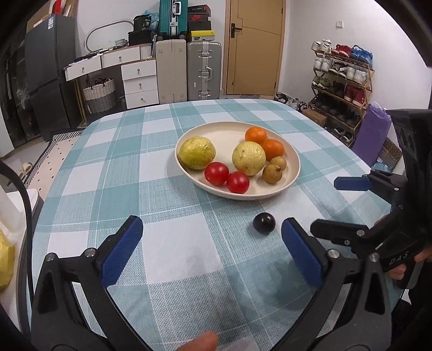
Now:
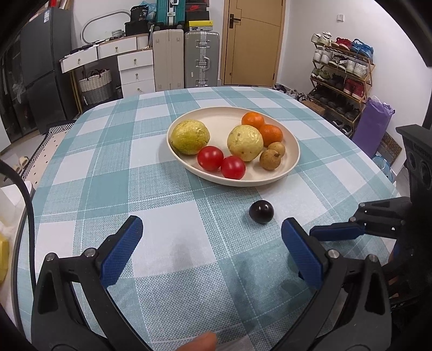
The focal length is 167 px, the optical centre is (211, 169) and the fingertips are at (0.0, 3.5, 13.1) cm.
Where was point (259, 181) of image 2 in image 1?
[261, 195]
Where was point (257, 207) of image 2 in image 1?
[260, 219]
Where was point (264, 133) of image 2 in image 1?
[266, 148]
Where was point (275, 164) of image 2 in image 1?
[277, 178]
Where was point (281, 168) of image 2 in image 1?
[283, 182]
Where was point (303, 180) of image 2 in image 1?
[303, 192]
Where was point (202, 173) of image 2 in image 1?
[209, 187]
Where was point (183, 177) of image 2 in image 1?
[191, 191]
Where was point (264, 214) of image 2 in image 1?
[266, 225]
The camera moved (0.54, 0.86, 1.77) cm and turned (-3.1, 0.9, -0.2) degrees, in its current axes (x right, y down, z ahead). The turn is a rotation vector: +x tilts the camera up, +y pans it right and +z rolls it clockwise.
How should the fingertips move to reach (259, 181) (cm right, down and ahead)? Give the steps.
Match in image 1: (261, 195)
Lens distortion: small
With the camera's turn undone = (261, 195) rotated by (3.1, -0.9, 0.2) degrees = (258, 186)
Disparity in y = 186 - 181 = 5 px, too small to triangulate
Depth by eye ~ 20.0 cm
Right of the camera ~ 5.9 cm
Down from the camera ~ 1.6 cm
Offset = (right, down, depth) - fingertips = (5.9, 1.6, 20.0) - (0.0, 3.5, 13.1) = (5.9, -1.9, 6.9) cm
Between the fingers? no
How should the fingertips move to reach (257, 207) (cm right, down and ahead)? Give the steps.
Match in image 1: (260, 219)
Lens distortion: small
With the camera's turn undone = (260, 219) rotated by (3.1, -0.9, 0.2) degrees = (256, 209)
Disparity in y = 209 - 207 = 2 px, too small to triangulate
Depth by eye ~ 18.6 cm
Right of the camera ~ 5.4 cm
Down from the camera ~ 4.4 cm
Offset = (right, down, depth) - fingertips = (5.4, 4.4, 18.6) - (0.0, 3.5, 13.1) = (5.4, 0.9, 5.5) cm
Between the fingers? no
